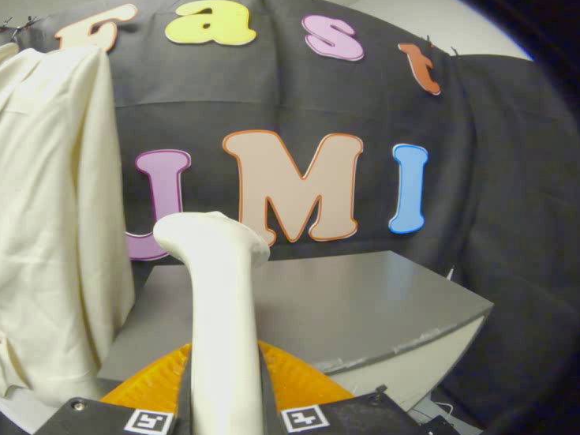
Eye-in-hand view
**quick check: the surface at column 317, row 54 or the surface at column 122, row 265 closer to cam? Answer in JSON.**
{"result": "surface at column 122, row 265"}

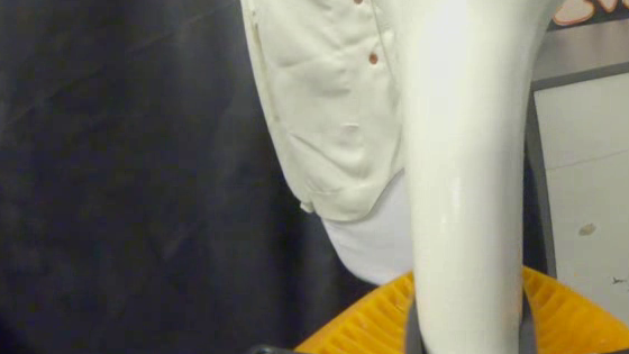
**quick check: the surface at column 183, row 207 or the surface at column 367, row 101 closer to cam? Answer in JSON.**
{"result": "surface at column 367, row 101"}

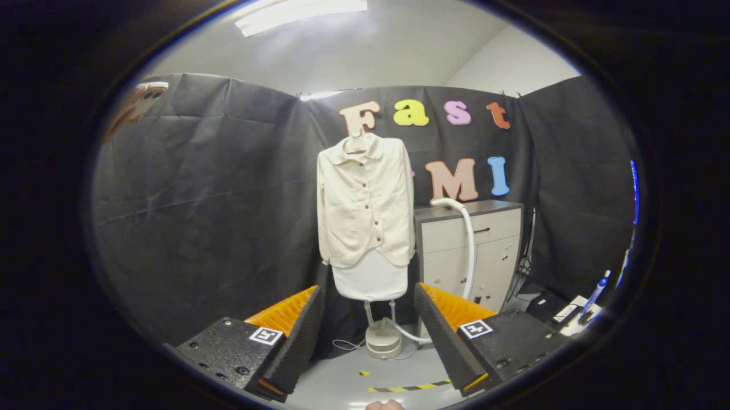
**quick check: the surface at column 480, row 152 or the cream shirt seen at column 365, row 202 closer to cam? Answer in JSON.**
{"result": "cream shirt seen at column 365, row 202"}

